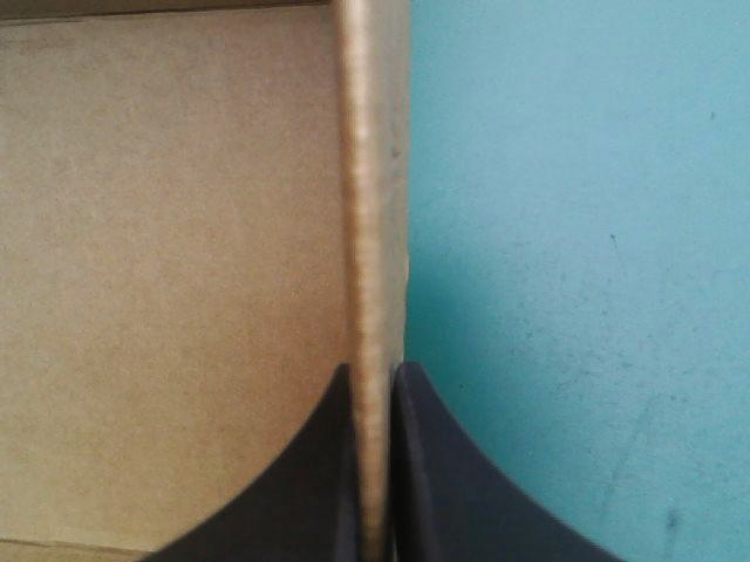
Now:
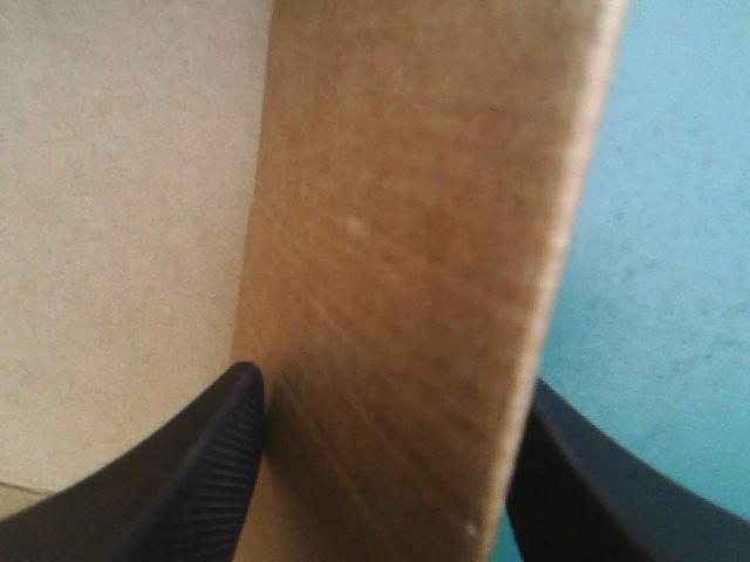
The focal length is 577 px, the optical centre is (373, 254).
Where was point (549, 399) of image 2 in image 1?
on the gripper
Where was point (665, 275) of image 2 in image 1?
[549, 336]
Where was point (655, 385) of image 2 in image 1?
[550, 397]
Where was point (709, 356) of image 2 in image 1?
[577, 380]
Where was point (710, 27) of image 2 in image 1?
[559, 216]
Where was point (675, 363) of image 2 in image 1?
[559, 384]
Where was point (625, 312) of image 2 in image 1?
[530, 355]
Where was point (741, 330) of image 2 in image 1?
[592, 366]
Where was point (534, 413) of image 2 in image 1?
on the gripper
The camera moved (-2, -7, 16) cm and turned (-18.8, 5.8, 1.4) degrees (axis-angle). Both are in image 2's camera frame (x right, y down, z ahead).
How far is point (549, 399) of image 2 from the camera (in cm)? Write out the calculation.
Same point in image 1: it moves with the camera, so can't triangulate
Estimated depth ≈ 10.2 cm
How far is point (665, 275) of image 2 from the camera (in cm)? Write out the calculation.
Same point in image 1: (549, 336)
Lens distortion: small
With the camera's turn undone = (549, 336) rotated by (18.8, -5.8, -1.4) degrees = (487, 141)
Disparity in x = 487 - 665 = -178 px
Pixels from centre = 487 - 373 = 114 px
Depth = (focal length * move right - pixels from centre * move ahead) / disparity = (577 * (-2) - 114 * 16) / (-178) = (-1154 - 1824) / (-178) = -2978 / (-178) = 16.7 cm
